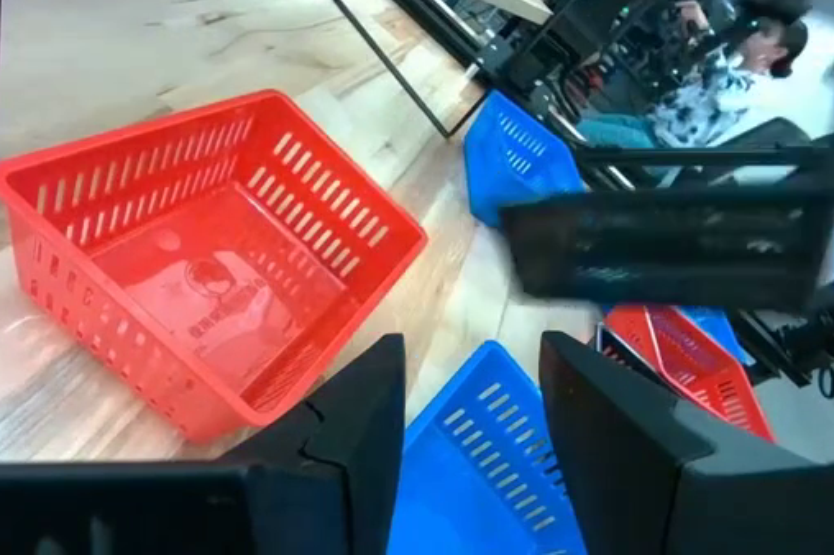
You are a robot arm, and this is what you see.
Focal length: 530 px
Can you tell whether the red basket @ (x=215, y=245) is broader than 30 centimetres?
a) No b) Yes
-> a
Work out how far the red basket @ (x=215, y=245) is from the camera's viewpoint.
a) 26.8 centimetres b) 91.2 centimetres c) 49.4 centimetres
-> a
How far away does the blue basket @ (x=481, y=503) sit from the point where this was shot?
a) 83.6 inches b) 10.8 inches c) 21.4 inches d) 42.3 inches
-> b
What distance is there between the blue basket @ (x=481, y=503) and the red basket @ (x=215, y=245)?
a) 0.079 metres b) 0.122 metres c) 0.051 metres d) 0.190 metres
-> d
